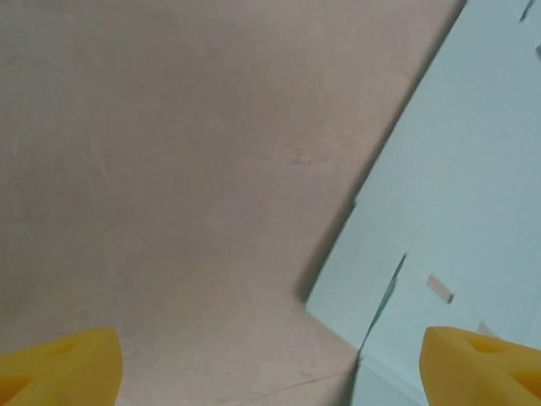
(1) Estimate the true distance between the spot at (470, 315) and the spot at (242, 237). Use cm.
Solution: Approximately 13.1 cm
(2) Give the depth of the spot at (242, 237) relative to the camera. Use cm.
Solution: Approximately 13.9 cm
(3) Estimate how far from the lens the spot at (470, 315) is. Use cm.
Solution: Approximately 20.1 cm
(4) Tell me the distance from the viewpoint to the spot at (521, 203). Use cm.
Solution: Approximately 22.3 cm
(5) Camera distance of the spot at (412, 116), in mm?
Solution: Approximately 180 mm
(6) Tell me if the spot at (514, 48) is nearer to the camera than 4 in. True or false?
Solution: False
